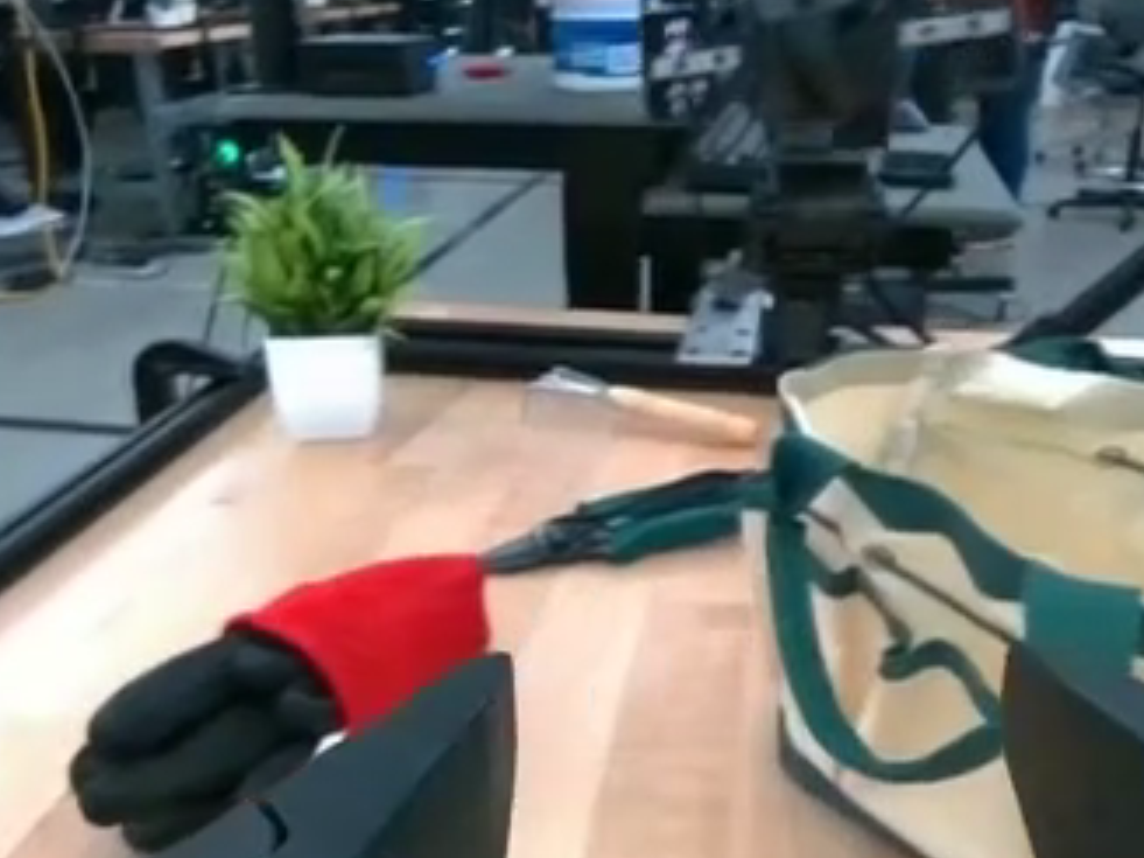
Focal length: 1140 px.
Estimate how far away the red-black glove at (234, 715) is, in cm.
39.2
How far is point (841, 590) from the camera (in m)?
0.33
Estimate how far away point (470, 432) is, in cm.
71.1
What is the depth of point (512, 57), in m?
1.38
